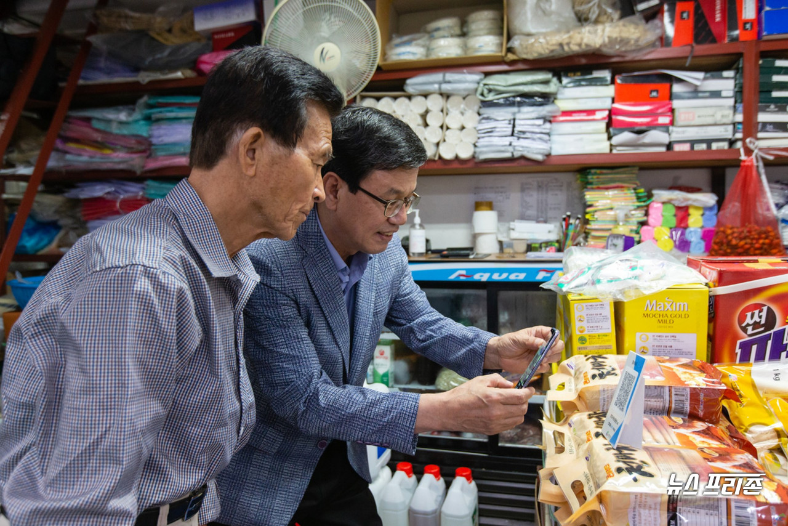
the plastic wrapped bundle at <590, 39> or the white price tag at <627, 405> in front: white price tag
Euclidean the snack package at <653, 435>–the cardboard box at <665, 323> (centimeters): 31
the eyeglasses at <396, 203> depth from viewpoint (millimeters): 1280
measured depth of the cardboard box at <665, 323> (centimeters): 126
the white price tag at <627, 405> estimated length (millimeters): 138
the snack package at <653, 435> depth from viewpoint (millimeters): 1020
